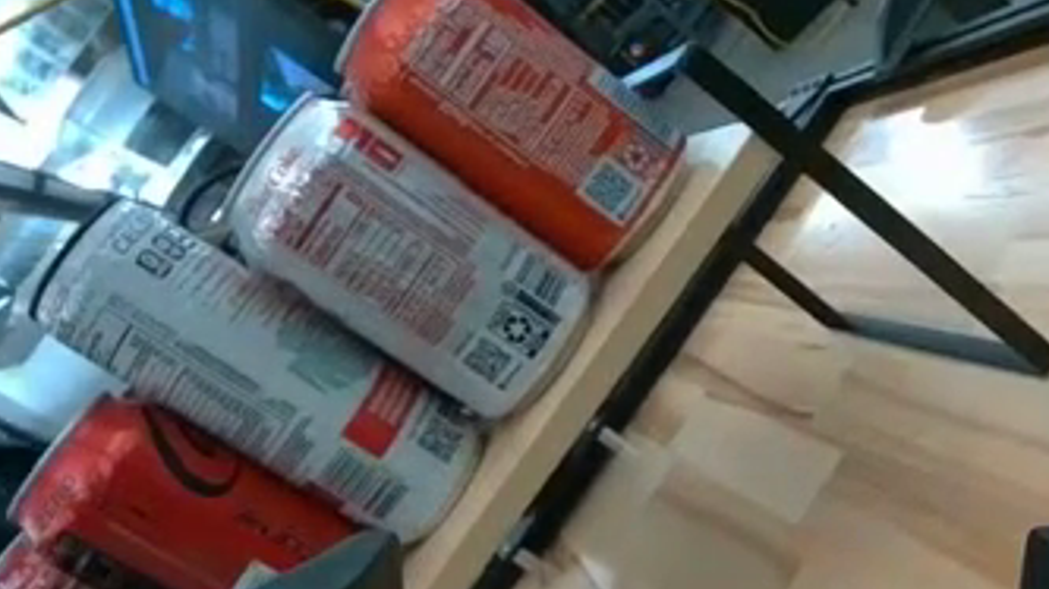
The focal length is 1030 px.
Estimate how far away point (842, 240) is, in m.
0.630
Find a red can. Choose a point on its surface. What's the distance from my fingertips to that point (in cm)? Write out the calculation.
Where the fingertips would meet: at (724, 565), depth ≈ 10.9 cm
Red can: at (143, 489), depth ≈ 34.6 cm
Forward = object depth − fingertip depth = 34.6 − 10.9 = 23.7 cm
Right of the fingertips ≈ -17.4 cm
Down from the fingertips ≈ 1.5 cm
Distance = √(forward² + right² + down²) = √(23.7² + (-17.4)² + 1.5²) = 29.4 cm
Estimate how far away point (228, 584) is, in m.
0.353
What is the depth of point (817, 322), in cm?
58.2
